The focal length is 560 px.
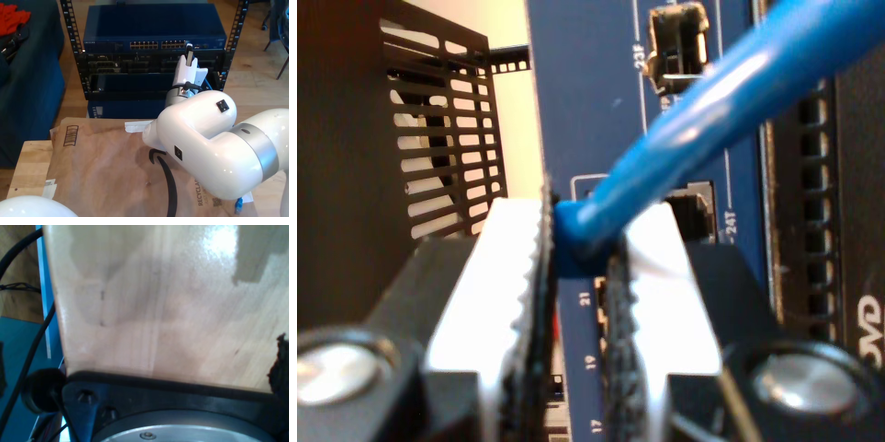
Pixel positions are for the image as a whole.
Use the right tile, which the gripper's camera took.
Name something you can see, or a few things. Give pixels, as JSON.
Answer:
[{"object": "bright blue cable", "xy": [702, 119]}]

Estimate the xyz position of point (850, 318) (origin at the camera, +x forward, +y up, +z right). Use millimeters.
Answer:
(100, -18, 45)

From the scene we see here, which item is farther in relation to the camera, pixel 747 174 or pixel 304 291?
pixel 304 291

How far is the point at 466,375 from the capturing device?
0.206 feet

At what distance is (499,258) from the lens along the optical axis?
8.6 cm

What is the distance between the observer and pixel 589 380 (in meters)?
0.125

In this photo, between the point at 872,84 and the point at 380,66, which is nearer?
the point at 872,84

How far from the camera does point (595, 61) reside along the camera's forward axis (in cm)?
11.4

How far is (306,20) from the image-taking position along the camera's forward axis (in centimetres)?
28.3

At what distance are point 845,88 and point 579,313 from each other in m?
0.068

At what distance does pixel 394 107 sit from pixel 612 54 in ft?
0.912

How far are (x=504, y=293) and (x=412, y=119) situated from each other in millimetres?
327

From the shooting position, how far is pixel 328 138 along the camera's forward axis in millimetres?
295

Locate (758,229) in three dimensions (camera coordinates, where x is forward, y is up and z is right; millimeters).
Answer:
(112, -2, 32)

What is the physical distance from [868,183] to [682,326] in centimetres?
4.6

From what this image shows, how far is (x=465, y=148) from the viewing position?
0.456 metres

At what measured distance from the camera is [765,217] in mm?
109

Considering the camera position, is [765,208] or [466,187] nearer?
[765,208]
